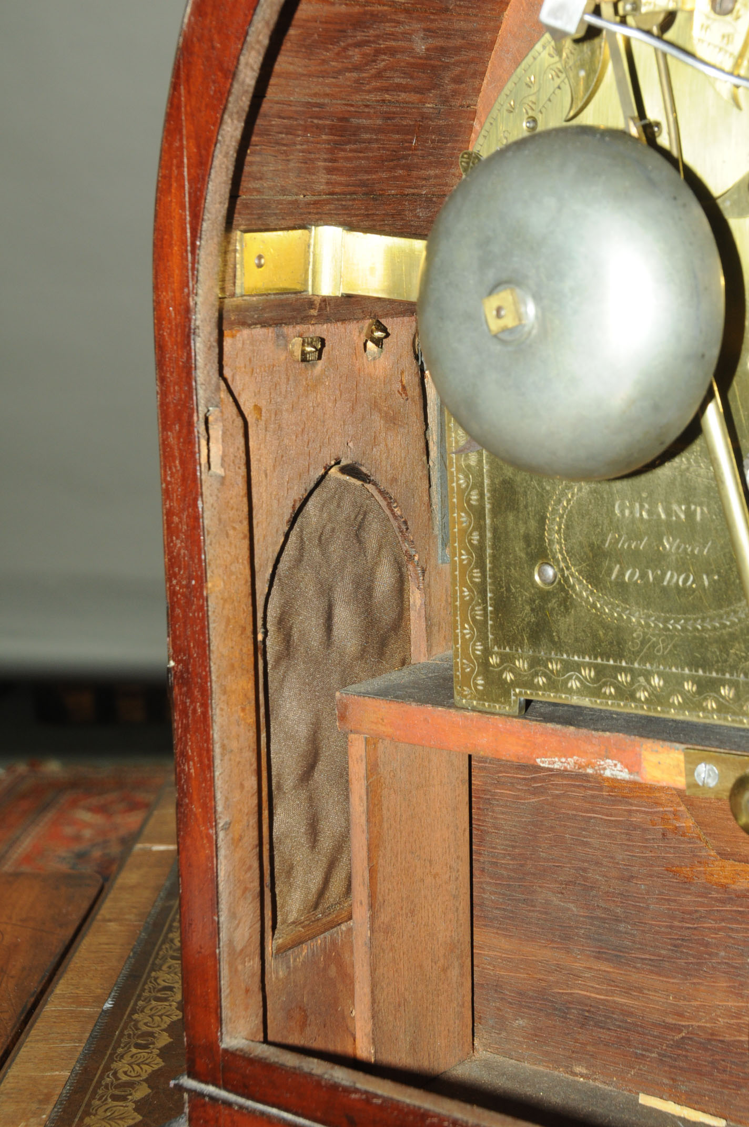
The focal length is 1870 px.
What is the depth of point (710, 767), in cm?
56.3
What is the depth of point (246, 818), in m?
0.614
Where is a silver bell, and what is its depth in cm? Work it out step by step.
Location: (571, 302)
Edge pixels: (571, 130), (574, 478)
Size in pixels = sqrt((574 - 571)^2 + (478 - 130)^2) = 348 px
Actual size: about 9.6 cm
Depth = focal length * actual size / size in pixels = 1870 * 9.6 / 348 = 51.6 cm
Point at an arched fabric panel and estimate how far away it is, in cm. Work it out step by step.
Location: (307, 673)
Edge pixels: (283, 943), (351, 480)
Size in pixels = sqrt((351 - 283)^2 + (943 - 480)^2) = 468 px
Actual size: about 17.2 cm
Depth = focal length * actual size / size in pixels = 1870 * 17.2 / 468 = 68.7 cm
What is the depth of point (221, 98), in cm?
56.6
